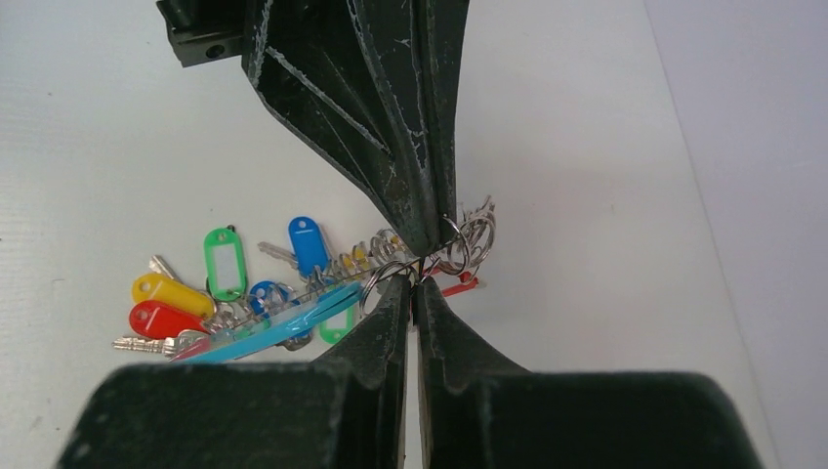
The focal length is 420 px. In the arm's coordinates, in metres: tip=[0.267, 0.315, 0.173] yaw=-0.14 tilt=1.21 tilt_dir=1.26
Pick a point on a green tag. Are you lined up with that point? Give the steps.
Green tag: pixel (223, 243)
Spot straight below the gripper: (316, 319)
Error right in the image ~ -0.067 m
Error up in the image ~ 0.048 m
Image right, in the arm's axes = (cos(yaw), sin(yaw)) = (cos(-0.14), sin(-0.14)) = (0.990, -0.140)
Image up, in the arm's axes = (-sin(yaw), cos(yaw)) = (0.140, 0.990)
Move = error right * image right + error up * image up = -0.067 * (0.990, -0.140) + 0.048 * (0.140, 0.990) = (-0.060, 0.057) m
Target = tip + move = (0.267, 0.315) + (-0.060, 0.057) = (0.207, 0.372) m
Distance to move = sqrt((-0.060)**2 + 0.057**2) = 0.083 m
Lined up (within 0.02 m)? 0.083 >= 0.02, so no
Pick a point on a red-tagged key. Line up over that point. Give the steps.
Red-tagged key: pixel (159, 321)
Spot straight below the gripper: (316, 319)
Error right in the image ~ -0.096 m
Error up in the image ~ -0.005 m
Image right, in the arm's axes = (cos(yaw), sin(yaw)) = (cos(-0.14), sin(-0.14)) = (0.990, -0.140)
Image up, in the arm's axes = (-sin(yaw), cos(yaw)) = (0.140, 0.990)
Move = error right * image right + error up * image up = -0.096 * (0.990, -0.140) + (-0.005) * (0.140, 0.990) = (-0.096, 0.008) m
Target = tip + move = (0.267, 0.315) + (-0.096, 0.008) = (0.171, 0.323) m
Distance to move = sqrt((-0.096)**2 + 0.008**2) = 0.096 m
Lined up before moving (within 0.02 m)? 0.096 >= 0.02, so no
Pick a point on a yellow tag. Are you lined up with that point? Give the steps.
Yellow tag: pixel (153, 287)
Spot straight below the gripper: (316, 319)
Error right in the image ~ -0.102 m
Error up in the image ~ 0.015 m
Image right, in the arm's axes = (cos(yaw), sin(yaw)) = (cos(-0.14), sin(-0.14)) = (0.990, -0.140)
Image up, in the arm's axes = (-sin(yaw), cos(yaw)) = (0.140, 0.990)
Move = error right * image right + error up * image up = -0.102 * (0.990, -0.140) + 0.015 * (0.140, 0.990) = (-0.099, 0.029) m
Target = tip + move = (0.267, 0.315) + (-0.099, 0.029) = (0.168, 0.344) m
Distance to move = sqrt((-0.099)**2 + 0.029**2) = 0.103 m
Lined up (within 0.02 m)? 0.103 >= 0.02, so no
